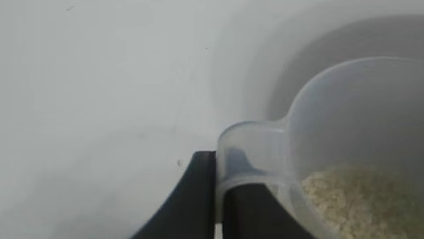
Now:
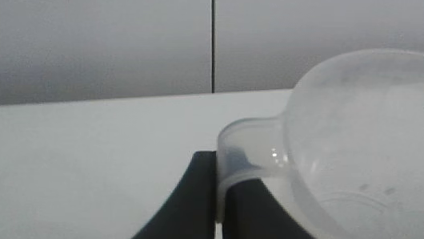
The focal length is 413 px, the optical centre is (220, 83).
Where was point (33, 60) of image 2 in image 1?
out of view
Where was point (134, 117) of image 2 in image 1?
out of view
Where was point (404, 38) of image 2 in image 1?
out of view
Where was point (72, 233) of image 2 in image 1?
out of view
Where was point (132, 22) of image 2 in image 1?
out of view
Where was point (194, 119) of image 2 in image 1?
out of view
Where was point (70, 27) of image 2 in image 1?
out of view
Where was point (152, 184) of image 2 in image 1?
out of view
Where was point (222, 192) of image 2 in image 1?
on the gripper
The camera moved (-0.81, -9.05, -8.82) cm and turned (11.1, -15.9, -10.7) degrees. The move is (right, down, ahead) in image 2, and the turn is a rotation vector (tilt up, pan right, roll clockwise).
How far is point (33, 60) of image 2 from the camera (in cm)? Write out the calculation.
Same point in image 1: out of view, so can't triangulate
Estimated depth: about 54.3 cm
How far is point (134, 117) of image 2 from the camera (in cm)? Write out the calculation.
Same point in image 1: out of view, so can't triangulate
Estimated depth: about 45.2 cm
